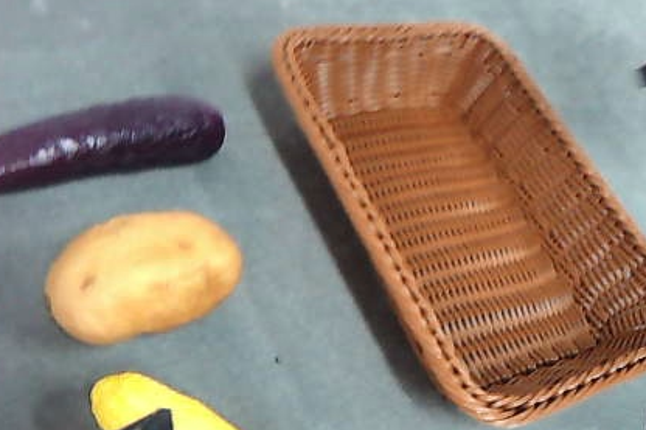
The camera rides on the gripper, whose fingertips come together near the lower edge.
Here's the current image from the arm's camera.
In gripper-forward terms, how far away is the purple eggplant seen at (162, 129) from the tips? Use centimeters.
30.7 cm.
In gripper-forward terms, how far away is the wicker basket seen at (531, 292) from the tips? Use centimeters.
33.9 cm.
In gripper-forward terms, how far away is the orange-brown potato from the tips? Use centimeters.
20.6 cm.
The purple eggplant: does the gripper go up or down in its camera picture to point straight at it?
Up.
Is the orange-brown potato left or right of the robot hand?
Left.
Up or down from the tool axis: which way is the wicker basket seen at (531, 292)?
Down.
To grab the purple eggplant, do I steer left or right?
Left.
